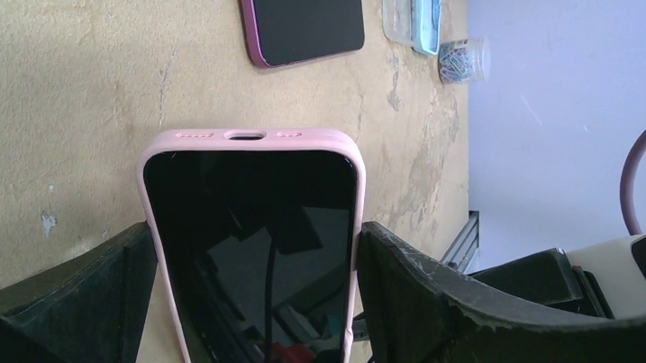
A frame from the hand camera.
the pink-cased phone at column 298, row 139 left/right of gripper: right
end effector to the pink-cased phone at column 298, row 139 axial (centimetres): 1.1
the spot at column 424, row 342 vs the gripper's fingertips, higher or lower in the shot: lower
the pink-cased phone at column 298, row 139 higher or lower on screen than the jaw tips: higher
